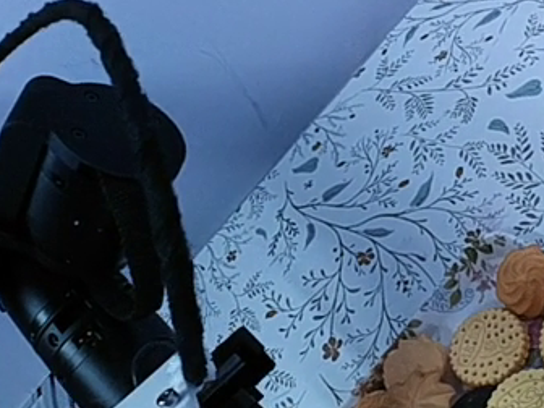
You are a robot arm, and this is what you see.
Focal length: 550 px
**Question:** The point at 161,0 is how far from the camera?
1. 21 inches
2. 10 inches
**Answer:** 1. 21 inches

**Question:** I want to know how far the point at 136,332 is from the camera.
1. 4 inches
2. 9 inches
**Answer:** 2. 9 inches

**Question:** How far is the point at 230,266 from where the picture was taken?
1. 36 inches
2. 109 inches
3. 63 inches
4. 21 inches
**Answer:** 4. 21 inches

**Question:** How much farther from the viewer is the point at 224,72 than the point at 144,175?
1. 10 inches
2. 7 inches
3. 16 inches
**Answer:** 3. 16 inches

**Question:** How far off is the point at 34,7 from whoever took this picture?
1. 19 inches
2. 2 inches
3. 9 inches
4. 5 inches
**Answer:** 1. 19 inches

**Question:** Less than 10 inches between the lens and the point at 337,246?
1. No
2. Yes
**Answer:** 1. No

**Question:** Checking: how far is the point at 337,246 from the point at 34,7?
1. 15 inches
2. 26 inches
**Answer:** 1. 15 inches

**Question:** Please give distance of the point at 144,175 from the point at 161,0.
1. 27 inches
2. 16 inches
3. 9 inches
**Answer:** 2. 16 inches

